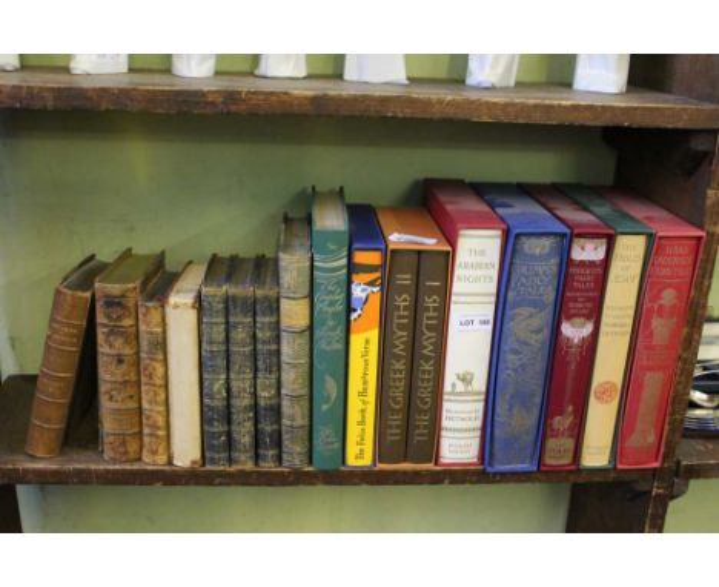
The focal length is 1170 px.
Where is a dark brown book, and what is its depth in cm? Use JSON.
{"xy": [122, 352], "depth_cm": 118.4}
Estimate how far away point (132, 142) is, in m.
1.323
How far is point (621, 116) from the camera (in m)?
1.122
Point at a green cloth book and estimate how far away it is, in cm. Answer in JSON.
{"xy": [328, 328], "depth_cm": 117.3}
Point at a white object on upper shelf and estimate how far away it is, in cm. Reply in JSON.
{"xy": [375, 68], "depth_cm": 120.2}
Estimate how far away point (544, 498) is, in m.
1.522
